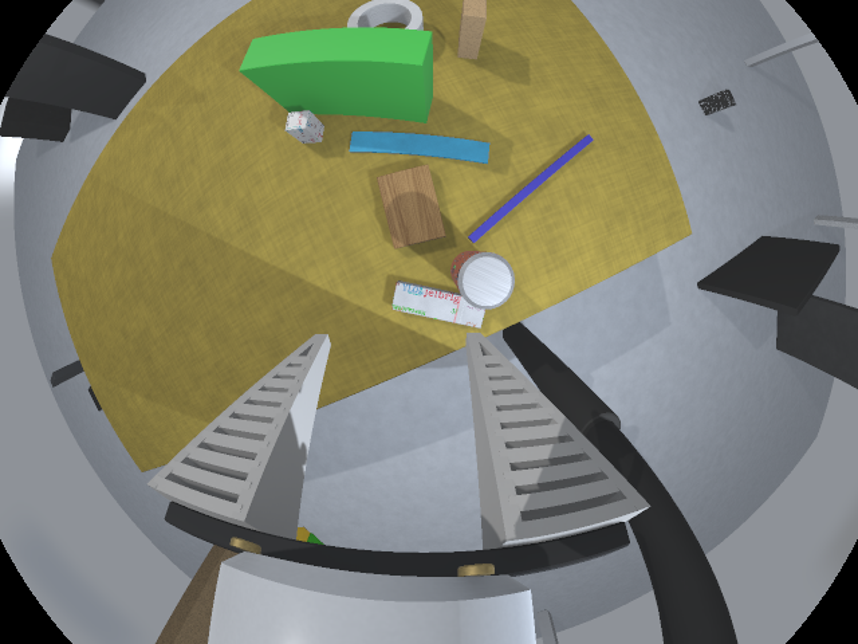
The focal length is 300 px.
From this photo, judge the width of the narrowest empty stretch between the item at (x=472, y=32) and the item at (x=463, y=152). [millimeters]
143
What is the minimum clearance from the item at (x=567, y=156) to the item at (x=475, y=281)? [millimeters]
10
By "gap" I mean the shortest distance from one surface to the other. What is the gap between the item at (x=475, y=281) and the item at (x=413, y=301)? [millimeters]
7
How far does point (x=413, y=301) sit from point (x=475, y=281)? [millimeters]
135
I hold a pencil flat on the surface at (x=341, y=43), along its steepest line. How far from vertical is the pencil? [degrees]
90
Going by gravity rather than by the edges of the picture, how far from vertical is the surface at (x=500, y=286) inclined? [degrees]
90
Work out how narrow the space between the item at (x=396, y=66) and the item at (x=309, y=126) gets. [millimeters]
19
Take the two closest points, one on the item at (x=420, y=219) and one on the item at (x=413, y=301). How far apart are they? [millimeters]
42
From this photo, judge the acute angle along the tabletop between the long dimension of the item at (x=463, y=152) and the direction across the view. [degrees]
7
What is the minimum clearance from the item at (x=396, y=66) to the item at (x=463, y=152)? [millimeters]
19
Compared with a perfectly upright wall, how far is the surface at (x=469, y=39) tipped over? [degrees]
0
